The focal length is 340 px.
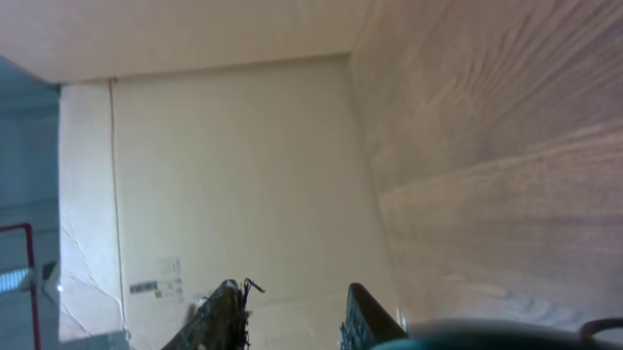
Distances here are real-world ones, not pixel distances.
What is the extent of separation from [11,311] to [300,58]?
2257 mm

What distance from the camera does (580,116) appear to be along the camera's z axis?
28.9cm

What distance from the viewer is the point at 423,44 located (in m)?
0.518

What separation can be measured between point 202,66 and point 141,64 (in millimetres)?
141

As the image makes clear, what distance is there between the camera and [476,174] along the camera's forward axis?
0.446 m

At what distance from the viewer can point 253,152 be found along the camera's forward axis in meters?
0.900

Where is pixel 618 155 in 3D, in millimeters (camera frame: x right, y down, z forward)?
(235, -15, 265)

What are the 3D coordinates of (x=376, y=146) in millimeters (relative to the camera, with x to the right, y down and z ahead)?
(156, -69, 822)

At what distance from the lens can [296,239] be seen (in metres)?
0.875

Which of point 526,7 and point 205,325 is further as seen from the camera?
point 526,7

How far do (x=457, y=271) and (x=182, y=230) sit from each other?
0.641m

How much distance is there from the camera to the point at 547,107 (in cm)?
31.9

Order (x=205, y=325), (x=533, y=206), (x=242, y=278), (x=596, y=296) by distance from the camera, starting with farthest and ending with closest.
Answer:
(x=242, y=278) > (x=533, y=206) > (x=596, y=296) > (x=205, y=325)

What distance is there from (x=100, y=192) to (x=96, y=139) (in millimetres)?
144

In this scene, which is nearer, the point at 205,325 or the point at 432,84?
the point at 205,325

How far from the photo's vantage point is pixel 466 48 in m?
0.420

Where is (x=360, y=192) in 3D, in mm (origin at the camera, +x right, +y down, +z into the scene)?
(132, 46, 914)

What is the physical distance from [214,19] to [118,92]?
41.9 centimetres

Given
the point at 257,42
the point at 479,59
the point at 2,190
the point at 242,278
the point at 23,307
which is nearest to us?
the point at 479,59

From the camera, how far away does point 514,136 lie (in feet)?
1.205

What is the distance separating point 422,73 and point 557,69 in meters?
0.249

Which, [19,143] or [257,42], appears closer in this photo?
[257,42]

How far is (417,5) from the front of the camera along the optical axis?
0.516 m
